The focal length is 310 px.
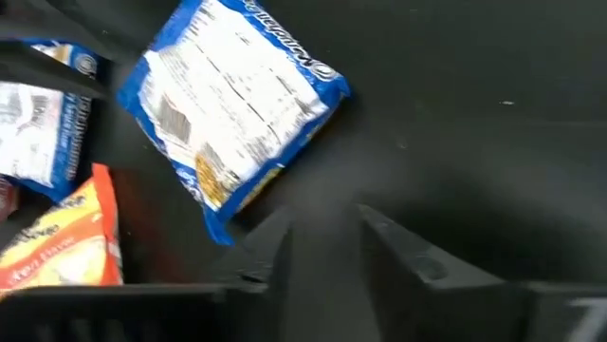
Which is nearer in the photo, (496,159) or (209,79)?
(496,159)

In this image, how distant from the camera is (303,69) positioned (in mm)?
156

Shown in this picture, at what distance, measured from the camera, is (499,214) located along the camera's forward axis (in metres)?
0.134

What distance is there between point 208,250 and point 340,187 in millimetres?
101

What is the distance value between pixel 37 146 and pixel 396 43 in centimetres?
29.2

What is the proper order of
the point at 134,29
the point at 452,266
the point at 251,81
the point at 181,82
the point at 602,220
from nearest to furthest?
the point at 452,266 → the point at 602,220 → the point at 251,81 → the point at 181,82 → the point at 134,29

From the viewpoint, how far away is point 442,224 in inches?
5.64

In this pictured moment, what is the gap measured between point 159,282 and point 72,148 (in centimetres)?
14.4

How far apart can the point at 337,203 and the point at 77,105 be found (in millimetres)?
242

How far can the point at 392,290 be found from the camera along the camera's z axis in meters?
0.075

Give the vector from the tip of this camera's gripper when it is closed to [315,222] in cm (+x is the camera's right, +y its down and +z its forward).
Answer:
(-0.3, 1.1, 6.3)

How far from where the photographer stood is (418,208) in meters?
0.149

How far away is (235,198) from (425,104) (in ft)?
0.356

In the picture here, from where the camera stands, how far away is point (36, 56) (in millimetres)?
193

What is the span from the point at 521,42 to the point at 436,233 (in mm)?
93

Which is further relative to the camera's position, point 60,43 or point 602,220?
point 60,43

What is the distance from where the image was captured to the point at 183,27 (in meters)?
0.192

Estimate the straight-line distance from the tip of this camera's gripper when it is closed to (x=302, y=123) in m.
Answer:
0.063

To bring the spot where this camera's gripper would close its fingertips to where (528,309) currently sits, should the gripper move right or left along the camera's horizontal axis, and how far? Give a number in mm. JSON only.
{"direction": "right", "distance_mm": 16}

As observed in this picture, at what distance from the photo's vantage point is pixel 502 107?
5.39 inches

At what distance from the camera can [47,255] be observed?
0.221 metres

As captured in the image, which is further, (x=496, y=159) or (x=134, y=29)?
(x=134, y=29)

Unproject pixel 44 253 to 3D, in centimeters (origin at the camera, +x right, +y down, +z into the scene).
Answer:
(-18.8, 6.1, 22.3)

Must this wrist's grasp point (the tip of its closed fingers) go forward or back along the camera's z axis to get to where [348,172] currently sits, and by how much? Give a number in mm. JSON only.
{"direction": "forward", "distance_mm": 57}

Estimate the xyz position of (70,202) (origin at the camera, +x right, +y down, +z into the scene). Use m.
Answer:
(-0.189, 0.027, 0.249)

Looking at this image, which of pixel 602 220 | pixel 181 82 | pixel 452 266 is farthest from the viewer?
pixel 181 82

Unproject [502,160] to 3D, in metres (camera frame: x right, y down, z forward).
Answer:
(0.088, -0.004, 0.135)
